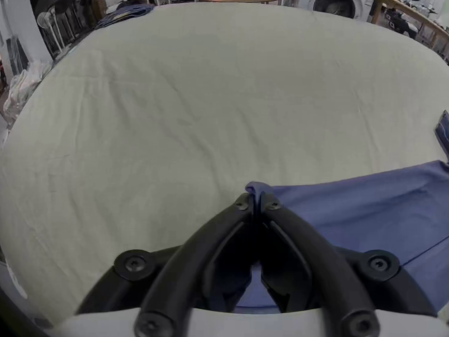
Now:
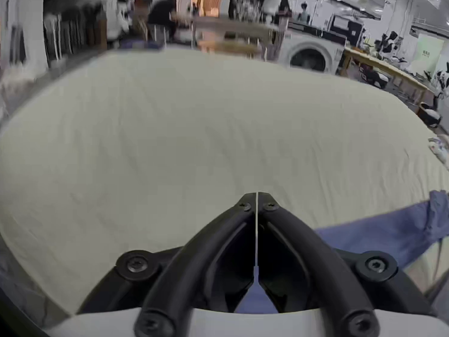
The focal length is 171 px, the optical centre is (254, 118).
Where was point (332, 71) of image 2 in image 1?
[362, 18]
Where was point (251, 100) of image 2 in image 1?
[266, 66]
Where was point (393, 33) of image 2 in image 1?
out of view
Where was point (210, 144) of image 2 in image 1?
[196, 170]
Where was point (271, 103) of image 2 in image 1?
[298, 70]
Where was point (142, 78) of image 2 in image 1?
[115, 59]
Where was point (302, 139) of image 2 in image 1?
[350, 136]
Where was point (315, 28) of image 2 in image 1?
out of view
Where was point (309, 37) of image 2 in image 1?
out of view
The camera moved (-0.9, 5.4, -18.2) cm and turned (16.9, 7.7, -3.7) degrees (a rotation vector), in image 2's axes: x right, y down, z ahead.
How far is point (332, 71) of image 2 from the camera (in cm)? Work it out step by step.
Match in image 1: (362, 18)
Lens distortion: too large to triangulate
Depth by eye ≈ 151.0 cm
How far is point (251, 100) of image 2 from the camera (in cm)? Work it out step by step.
Match in image 1: (266, 66)
Lens distortion: small
Without the rotation = (266, 66) rotated by (-16.9, -7.7, 3.7) degrees = (244, 118)
Disparity in y = 118 - 100 = 18 px
Pixels from centre = 118 - 118 = 0 px
Depth = (focal length · move down - pixels from centre · move ahead) / disparity = (171 · 5.4 - 0 · (-18.2)) / 18 = (923.4 - 0) / 18 = 923.4 / 18 = 51.3 cm
